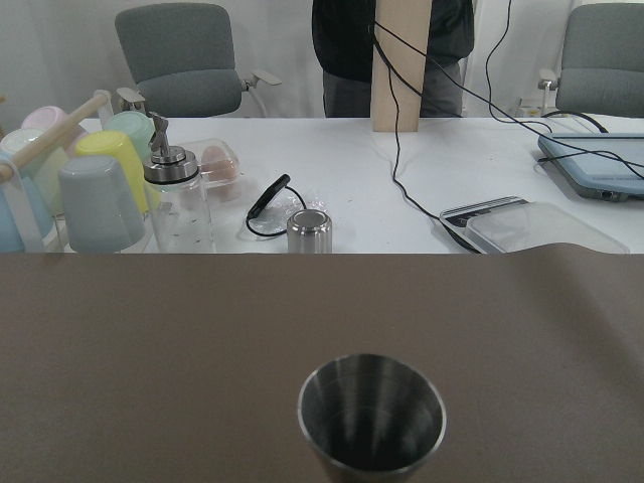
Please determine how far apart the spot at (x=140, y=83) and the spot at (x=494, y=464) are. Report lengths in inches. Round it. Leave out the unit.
73
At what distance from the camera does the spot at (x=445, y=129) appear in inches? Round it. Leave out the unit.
39
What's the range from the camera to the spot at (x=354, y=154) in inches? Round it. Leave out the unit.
35
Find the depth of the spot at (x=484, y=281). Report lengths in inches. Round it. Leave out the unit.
16
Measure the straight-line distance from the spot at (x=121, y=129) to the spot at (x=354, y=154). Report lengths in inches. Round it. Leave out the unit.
18
